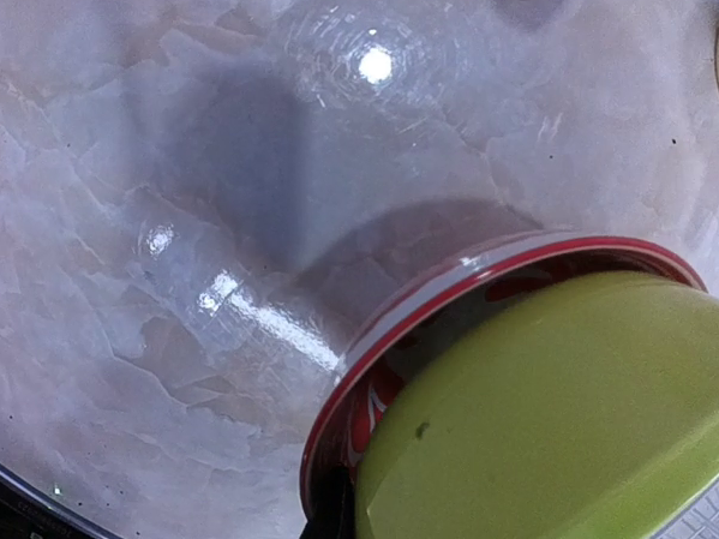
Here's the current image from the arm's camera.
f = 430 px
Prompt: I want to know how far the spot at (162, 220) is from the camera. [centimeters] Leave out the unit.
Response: 11.5

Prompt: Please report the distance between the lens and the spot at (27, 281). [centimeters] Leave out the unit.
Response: 11.5

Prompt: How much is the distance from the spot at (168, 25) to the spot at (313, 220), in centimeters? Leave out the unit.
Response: 7.0

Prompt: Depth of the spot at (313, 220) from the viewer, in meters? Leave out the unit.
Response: 0.120

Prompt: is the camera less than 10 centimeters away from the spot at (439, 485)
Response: yes

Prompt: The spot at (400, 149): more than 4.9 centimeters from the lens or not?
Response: yes

